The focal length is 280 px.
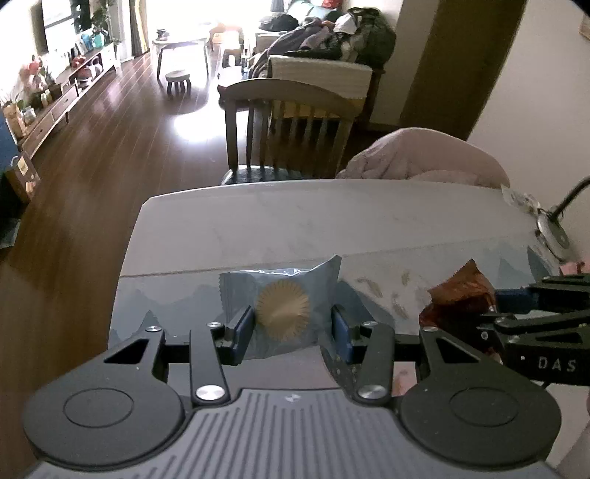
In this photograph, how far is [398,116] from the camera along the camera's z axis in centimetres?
204.0

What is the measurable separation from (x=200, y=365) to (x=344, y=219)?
46.1cm

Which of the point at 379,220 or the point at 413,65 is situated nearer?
the point at 379,220

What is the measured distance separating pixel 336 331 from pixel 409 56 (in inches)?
87.23

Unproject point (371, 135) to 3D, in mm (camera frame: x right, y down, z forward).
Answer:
(639, -893, 2045)

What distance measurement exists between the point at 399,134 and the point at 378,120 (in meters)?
1.540

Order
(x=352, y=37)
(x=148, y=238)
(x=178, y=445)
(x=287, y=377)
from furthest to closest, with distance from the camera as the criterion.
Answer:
1. (x=352, y=37)
2. (x=148, y=238)
3. (x=287, y=377)
4. (x=178, y=445)

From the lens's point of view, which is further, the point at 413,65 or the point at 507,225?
the point at 413,65

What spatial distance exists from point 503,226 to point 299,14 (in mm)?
3567

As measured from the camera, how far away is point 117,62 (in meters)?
2.685

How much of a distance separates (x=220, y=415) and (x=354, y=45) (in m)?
2.086

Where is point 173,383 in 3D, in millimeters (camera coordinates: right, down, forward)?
(-156, 179, 307)

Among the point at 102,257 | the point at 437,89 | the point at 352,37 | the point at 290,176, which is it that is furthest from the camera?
the point at 437,89

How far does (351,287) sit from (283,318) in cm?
30.6

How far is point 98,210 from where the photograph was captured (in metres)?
1.366

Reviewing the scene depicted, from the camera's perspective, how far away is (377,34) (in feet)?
4.639

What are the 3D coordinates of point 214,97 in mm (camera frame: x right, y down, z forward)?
(-740, -1419, 2283)

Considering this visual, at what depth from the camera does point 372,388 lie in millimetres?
61

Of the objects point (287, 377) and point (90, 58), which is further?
point (90, 58)

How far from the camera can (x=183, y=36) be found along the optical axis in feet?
7.479

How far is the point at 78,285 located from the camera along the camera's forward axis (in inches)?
42.82

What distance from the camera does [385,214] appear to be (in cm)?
52.8

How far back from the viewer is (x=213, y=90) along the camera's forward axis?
2360 mm
